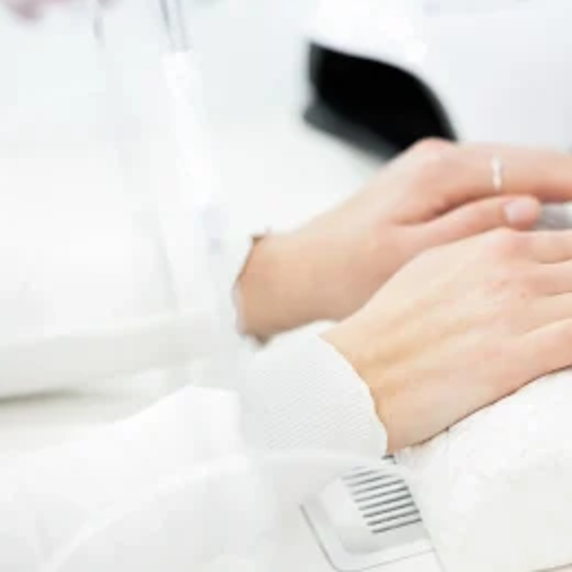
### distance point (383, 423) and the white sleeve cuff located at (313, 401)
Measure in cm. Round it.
4 centimeters

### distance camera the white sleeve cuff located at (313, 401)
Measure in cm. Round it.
The depth is 99 centimeters.

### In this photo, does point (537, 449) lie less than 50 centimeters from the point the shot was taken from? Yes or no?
no

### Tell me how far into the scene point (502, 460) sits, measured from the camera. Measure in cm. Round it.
93 centimeters.

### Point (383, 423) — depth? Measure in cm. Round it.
Somewhere near 98 centimeters.

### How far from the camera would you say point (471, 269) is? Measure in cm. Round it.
The depth is 103 centimeters.

